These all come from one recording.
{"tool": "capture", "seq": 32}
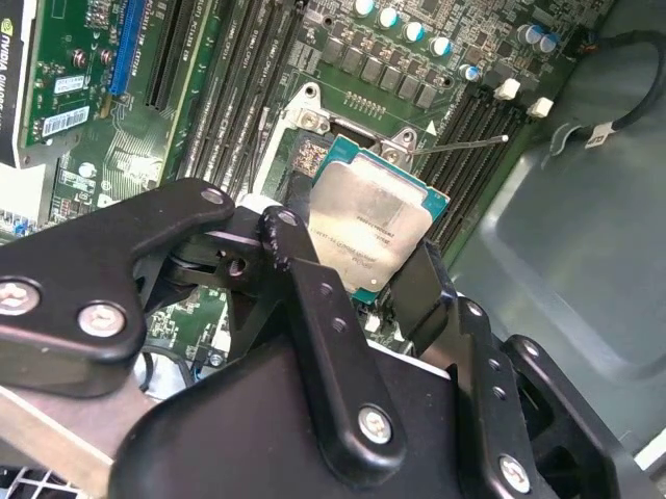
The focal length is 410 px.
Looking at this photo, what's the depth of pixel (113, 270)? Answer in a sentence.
The range from the camera to pixel (113, 270) is 0.069 m.

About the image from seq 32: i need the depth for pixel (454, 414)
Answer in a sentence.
The z-distance from the camera to pixel (454, 414) is 0.084 m.

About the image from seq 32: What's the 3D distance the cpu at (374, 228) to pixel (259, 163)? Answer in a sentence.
Pixel (259, 163) lies at a distance from the cpu at (374, 228) of about 0.098 m.

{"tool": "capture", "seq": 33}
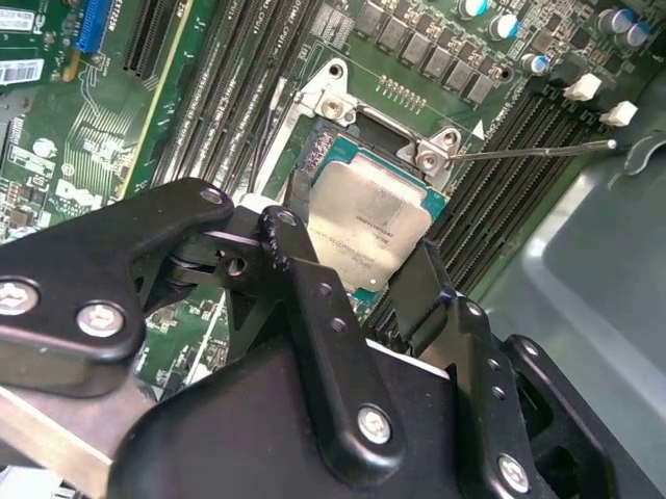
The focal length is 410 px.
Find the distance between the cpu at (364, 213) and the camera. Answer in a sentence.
The distance between the lens and the cpu at (364, 213) is 0.139 m.

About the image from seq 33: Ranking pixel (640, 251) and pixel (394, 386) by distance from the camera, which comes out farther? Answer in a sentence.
Comparing pixel (640, 251) with pixel (394, 386), the object at greater depth is pixel (640, 251).

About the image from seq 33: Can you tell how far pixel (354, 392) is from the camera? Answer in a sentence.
The distance from the camera to pixel (354, 392) is 0.065 m.

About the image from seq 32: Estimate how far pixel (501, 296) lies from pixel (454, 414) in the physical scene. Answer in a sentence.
As the crow flies, pixel (454, 414) to pixel (501, 296) is 0.137 m.

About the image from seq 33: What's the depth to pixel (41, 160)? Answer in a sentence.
The camera sees pixel (41, 160) at a depth of 0.173 m.

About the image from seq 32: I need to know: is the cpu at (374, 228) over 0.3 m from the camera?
No.

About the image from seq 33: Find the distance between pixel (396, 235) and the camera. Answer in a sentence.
Pixel (396, 235) is at a depth of 0.144 m.

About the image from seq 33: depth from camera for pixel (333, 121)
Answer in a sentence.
The distance between the lens and pixel (333, 121) is 0.170 m.

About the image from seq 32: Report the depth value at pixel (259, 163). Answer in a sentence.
The camera sees pixel (259, 163) at a depth of 0.220 m.

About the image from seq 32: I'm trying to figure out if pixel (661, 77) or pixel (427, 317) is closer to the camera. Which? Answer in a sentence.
Of pixel (661, 77) and pixel (427, 317), the shallower in depth is pixel (427, 317).

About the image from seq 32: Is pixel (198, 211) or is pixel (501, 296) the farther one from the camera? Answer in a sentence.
Comparing pixel (198, 211) with pixel (501, 296), the object at greater depth is pixel (501, 296).

